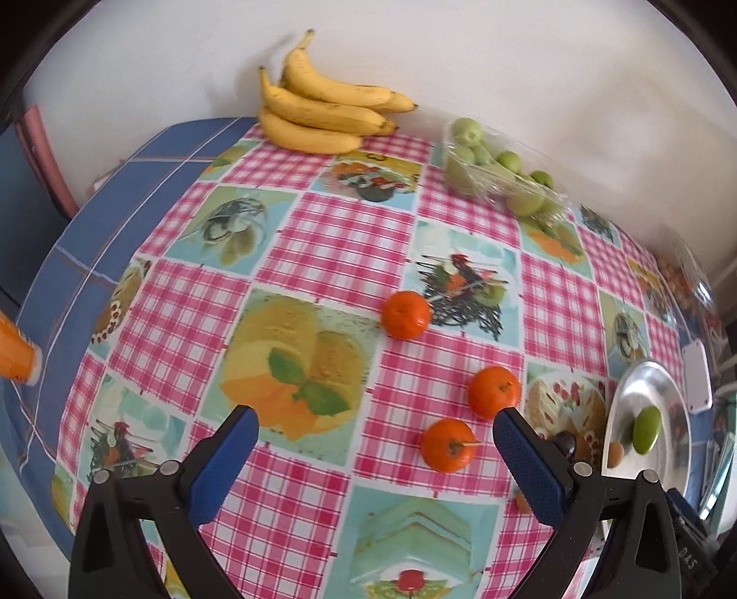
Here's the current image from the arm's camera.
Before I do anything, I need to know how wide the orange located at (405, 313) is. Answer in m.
0.037m.
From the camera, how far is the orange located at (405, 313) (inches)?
7.9in.
